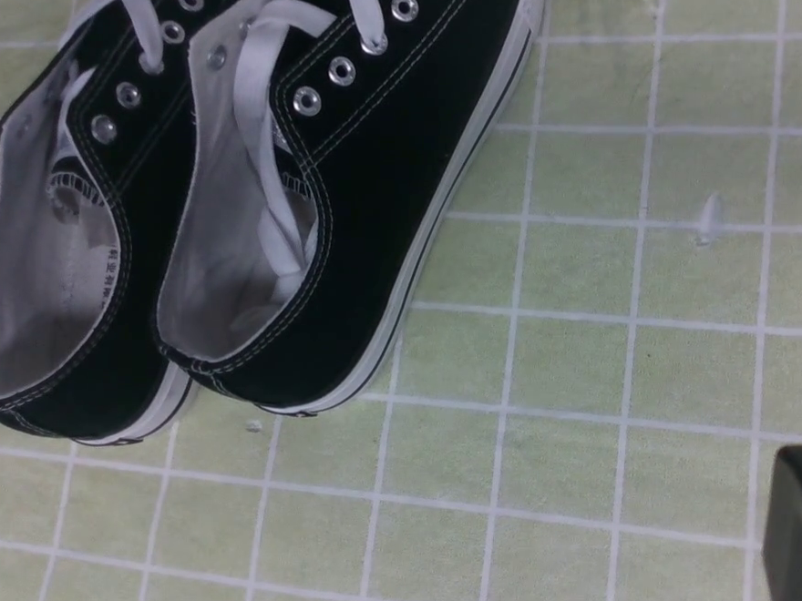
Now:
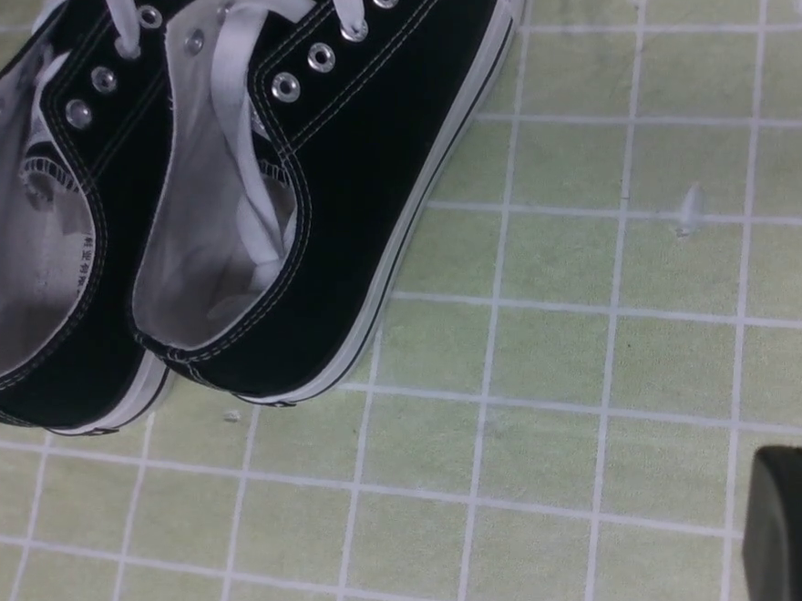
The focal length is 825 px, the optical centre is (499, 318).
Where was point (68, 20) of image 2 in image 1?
[93, 36]
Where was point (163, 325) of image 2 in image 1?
[187, 337]
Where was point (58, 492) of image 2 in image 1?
[84, 501]
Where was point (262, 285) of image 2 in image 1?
[284, 296]
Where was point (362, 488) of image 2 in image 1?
[382, 498]
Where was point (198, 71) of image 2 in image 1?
[221, 86]
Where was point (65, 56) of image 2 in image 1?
[90, 71]
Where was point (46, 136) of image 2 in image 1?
[72, 151]
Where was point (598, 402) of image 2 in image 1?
[617, 411]
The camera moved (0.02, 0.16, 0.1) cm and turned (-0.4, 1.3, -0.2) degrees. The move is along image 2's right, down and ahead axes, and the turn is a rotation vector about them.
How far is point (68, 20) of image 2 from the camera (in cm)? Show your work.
In image 1: (93, 36)
Lens distortion: small
Corrected for the turn = (93, 36) rotated by (0.4, -1.3, 0.2) degrees = (69, 25)
Disparity in y = 25 - 20 = 5 px, too small to triangulate
Estimated depth ~ 31.3 cm
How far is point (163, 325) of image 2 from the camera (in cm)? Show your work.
In image 1: (187, 337)
Lens distortion: small
Corrected for the turn = (187, 337) rotated by (0.4, -1.3, 0.2) degrees = (165, 330)
Disparity in y = 330 - 325 = 5 px, too small to triangulate
Estimated depth ~ 29.0 cm
